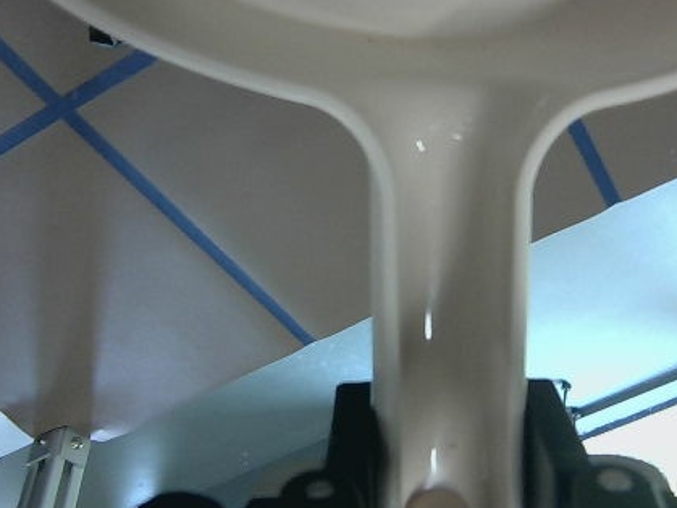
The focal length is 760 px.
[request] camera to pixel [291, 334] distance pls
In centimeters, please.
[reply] 55.5 cm
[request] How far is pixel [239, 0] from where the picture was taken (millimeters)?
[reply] 185 mm
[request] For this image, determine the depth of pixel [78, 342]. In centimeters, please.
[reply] 55.3 cm
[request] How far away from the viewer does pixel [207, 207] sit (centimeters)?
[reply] 47.4 cm
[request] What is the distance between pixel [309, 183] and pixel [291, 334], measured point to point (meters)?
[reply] 0.137 m
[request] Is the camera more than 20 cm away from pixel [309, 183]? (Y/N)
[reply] Y
